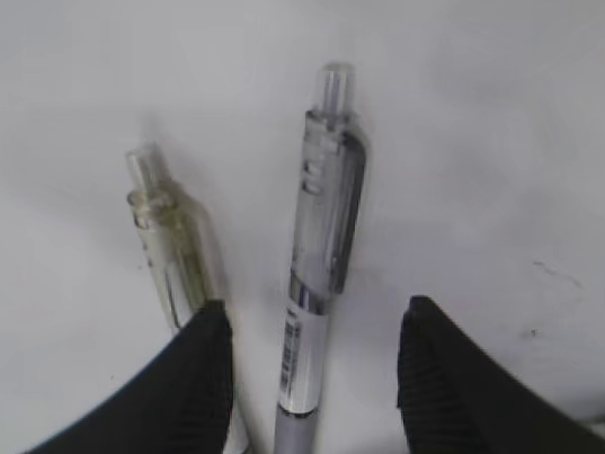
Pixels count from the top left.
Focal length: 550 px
the point at (534, 434) vs the point at (515, 159) closest ... The point at (534, 434).
farther from camera (the grey pen at pixel (318, 321) vs the point at (518, 109)) ... The grey pen at pixel (318, 321).
the point at (528, 257) depth estimate ... 138 mm.
dist the point at (292, 99) to the point at (171, 180) ... 41 mm.
the point at (465, 189) range from camera ... 135 mm.
